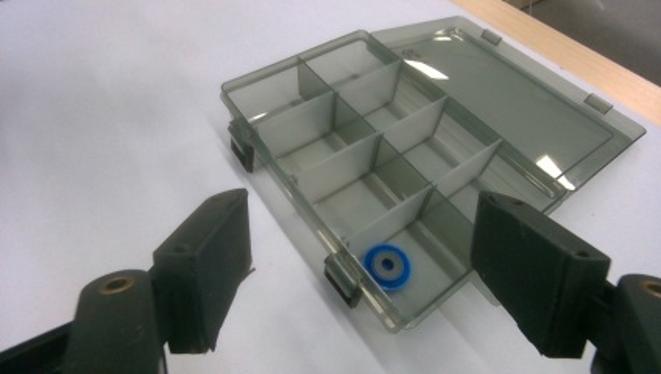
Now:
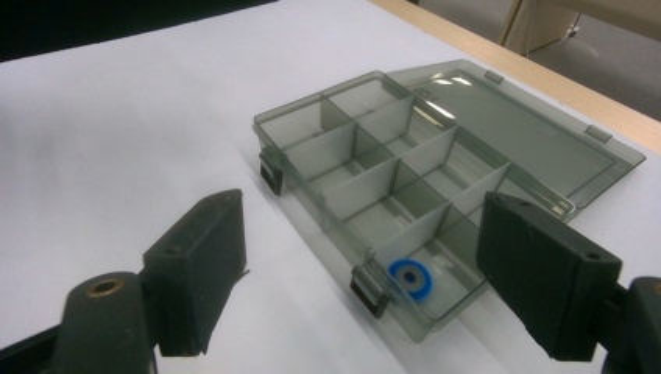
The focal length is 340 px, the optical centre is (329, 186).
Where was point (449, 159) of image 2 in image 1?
[437, 131]
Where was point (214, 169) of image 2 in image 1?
[181, 141]
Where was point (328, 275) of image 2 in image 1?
[302, 260]
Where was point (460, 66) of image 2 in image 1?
[455, 24]
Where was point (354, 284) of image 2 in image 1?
[328, 273]
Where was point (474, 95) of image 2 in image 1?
[468, 59]
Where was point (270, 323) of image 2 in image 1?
[239, 313]
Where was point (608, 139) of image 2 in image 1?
[608, 110]
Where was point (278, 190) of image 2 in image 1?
[250, 167]
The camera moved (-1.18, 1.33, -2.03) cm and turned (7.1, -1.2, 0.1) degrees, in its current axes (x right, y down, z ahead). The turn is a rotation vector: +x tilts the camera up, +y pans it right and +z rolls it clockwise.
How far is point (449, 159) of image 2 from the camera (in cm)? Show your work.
In image 1: (437, 131)
Lens distortion: small
Corrected for the turn = (437, 131) rotated by (-7.1, 1.2, -0.1) degrees = (443, 173)
Shift in y = 173 - 159 = 14 px
Pixels from centre = 173 - 186 = -13 px
Depth = (focal length * move down - pixels from centre * move ahead) / shift = (340 * 1.33 - (-13) * (-2.03)) / 14 = (452.2 - 26.39) / 14 = 425.81 / 14 = 30.4 cm
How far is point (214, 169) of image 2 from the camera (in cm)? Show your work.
In image 1: (181, 141)
Lens distortion: small
Corrected for the turn = (181, 141) rotated by (-7.1, 1.2, -0.1) degrees = (191, 184)
Shift in x = 191 - 214 = -23 px
Pixels from centre = 191 - 329 = -138 px
Depth = (focal length * move right - pixels from centre * move ahead) / shift = (340 * (-1.18) - (-138) * (-2.03)) / (-23) = (-401.2 - 280.14) / (-23) = -681.34 / (-23) = 29.6 cm
